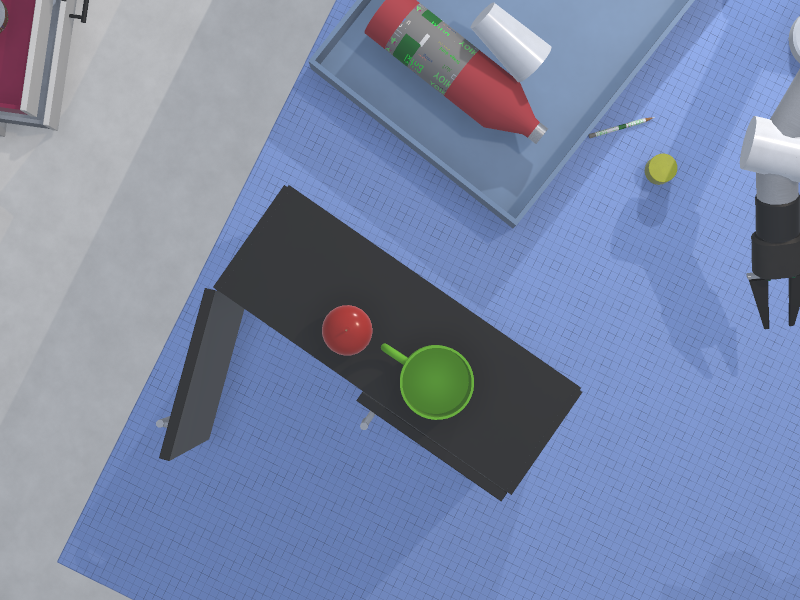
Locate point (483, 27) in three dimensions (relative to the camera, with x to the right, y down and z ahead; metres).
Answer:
(0.123, -0.403, 2.422)

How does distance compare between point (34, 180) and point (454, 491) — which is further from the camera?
point (34, 180)

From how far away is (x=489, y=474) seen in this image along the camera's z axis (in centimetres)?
209.3

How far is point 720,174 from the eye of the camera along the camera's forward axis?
2.541 meters

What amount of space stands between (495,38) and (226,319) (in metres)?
0.577

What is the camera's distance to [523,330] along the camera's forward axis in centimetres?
253.6

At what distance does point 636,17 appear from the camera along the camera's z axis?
254.3 cm

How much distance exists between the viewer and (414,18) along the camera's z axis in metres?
2.458

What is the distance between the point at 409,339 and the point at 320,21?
1.489 metres

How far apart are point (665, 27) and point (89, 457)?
156.3 cm

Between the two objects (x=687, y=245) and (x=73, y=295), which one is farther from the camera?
(x=73, y=295)

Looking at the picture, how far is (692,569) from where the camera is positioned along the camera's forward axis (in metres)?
2.528

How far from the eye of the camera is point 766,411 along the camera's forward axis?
253.3 cm

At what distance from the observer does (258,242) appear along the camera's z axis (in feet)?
6.887

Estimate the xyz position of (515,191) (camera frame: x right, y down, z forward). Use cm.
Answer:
(17.9, -16.8, 253.8)

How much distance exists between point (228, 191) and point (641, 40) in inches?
45.70
